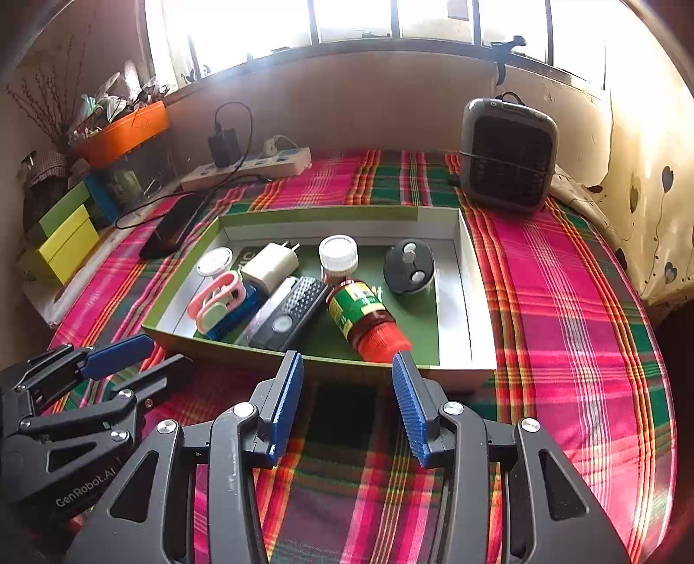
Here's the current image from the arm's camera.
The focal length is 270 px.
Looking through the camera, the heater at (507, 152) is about 9 inches away.
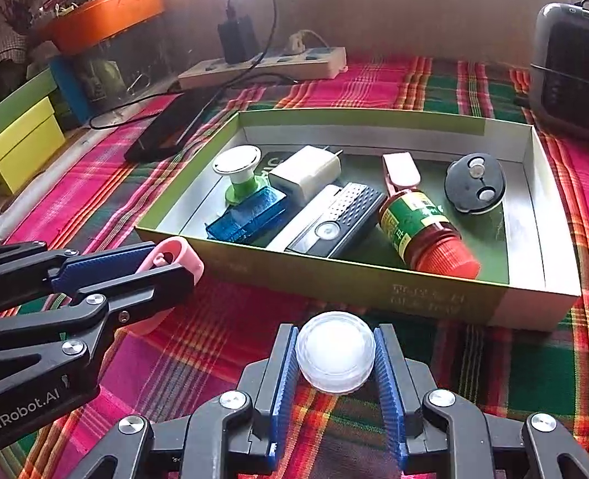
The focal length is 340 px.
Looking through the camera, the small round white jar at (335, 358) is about 4 inches away.
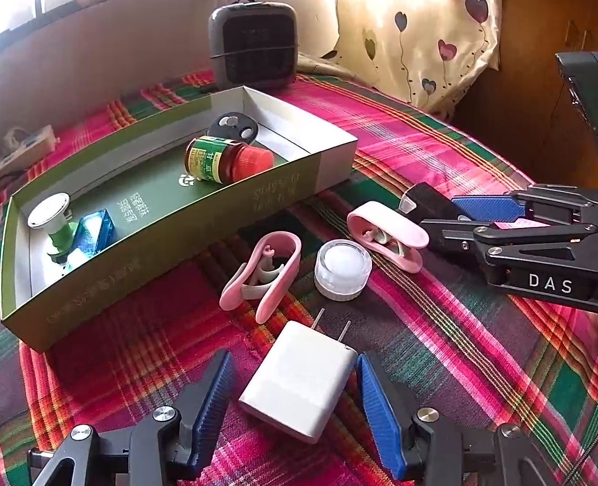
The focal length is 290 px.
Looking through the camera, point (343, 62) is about 22 inches away.
